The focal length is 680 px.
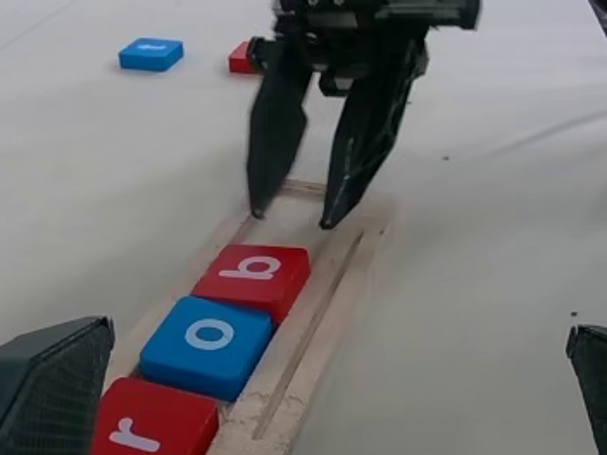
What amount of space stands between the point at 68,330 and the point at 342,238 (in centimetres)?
19.7

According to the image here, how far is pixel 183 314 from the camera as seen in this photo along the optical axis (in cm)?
22.5

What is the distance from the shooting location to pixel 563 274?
0.270 metres

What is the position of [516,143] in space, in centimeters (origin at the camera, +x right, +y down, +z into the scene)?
(11.3, -4.4, 36.8)

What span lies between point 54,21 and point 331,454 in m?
0.477

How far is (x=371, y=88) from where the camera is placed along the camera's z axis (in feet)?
0.855

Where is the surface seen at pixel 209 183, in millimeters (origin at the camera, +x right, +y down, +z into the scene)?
(-45, -21, 332)

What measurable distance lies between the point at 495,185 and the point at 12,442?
0.294 meters

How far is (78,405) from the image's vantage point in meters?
0.086

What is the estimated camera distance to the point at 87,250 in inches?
11.13

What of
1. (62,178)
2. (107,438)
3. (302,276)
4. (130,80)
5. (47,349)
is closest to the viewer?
(47,349)

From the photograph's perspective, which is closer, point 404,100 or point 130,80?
point 404,100

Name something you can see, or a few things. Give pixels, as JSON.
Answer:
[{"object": "red tile", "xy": [242, 57]}]

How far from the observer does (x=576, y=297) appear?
258mm

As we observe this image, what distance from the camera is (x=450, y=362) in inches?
8.94

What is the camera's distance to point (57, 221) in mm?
303

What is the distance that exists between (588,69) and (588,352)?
40.5cm
